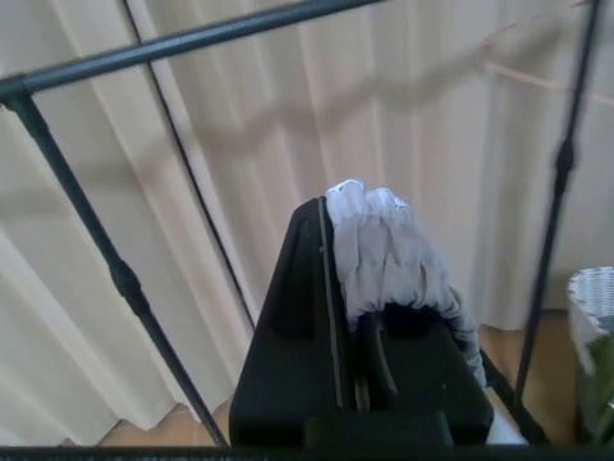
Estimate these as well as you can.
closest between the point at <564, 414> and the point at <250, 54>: The point at <250, 54>.
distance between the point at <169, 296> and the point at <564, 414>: 108.1 centimeters.
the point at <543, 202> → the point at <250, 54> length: 76.8 centimeters.
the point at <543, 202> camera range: 102.1 centimeters.
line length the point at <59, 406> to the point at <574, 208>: 148.7 centimeters.
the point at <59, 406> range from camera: 117.1 centimeters.
